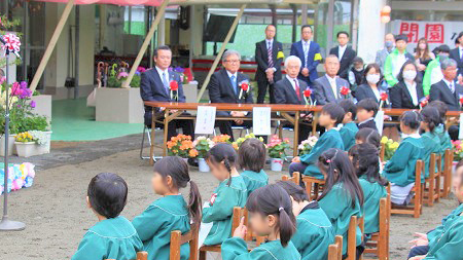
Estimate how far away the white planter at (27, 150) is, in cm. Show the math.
Edge pixels: (14, 150), (38, 150)
Actual span ≈ 30.5 cm
Apparent span = 38 - 14 = 24 px
Focal length ≈ 920 px
Distance = focal length × actual span / apparent span = 920 × 30.5 / 24 = 1169.2 cm
